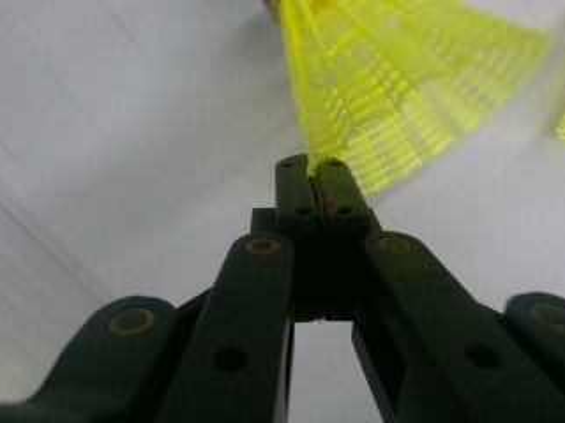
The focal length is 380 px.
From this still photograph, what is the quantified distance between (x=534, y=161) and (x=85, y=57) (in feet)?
0.623

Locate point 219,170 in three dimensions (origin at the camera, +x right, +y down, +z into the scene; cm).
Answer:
(-2.4, -1.6, 15.0)

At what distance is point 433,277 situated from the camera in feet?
0.231

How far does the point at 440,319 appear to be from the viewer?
60mm

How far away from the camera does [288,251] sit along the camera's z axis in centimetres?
8.0

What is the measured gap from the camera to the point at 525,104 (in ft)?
0.544

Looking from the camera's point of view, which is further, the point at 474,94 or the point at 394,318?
the point at 474,94

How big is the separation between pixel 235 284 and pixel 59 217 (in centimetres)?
10.6

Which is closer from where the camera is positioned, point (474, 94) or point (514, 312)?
point (514, 312)

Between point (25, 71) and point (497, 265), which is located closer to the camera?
point (25, 71)

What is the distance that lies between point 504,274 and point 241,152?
0.136 meters

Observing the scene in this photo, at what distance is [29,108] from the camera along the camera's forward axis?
0.443 ft

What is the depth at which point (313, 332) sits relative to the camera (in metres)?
0.169

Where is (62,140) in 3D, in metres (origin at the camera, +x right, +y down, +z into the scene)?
(-0.079, -0.026, 0.139)

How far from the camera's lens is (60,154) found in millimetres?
139

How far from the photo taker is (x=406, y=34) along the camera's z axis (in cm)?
14.4

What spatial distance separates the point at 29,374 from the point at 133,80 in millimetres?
122

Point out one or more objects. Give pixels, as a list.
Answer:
- yellow plastic mesh shuttlecock [408,80]
